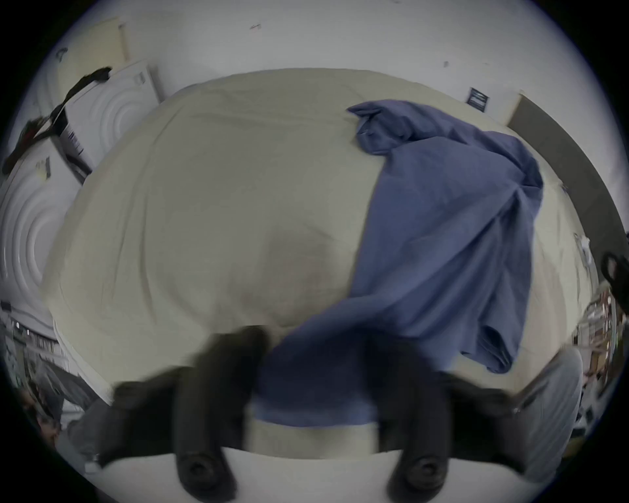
Estimate how far from the lens pixel (257, 175) is.
[A] 4 in
[B] 3 in
[C] 6 in

[C] 6 in

Camera distance of pixel (374, 313)?
[A] 8 in
[B] 4 in
[C] 1 in
[D] 2 in

[B] 4 in

As seen in the photo, which lies farther from the camera: pixel (307, 113) or pixel (234, 300)?
[A] pixel (307, 113)
[B] pixel (234, 300)

[A] pixel (307, 113)

Camera-to-pixel (259, 178) range?
[A] 5 in
[B] 3 in
[C] 9 in
[D] 6 in

[D] 6 in

Please estimate how far pixel (234, 300) lies from pixel (307, 113).
[A] 11 in
[B] 7 in

[A] 11 in

Estimate depth: pixel (207, 291).
[A] 2 in
[B] 1 in
[C] 5 in
[D] 10 in

[C] 5 in

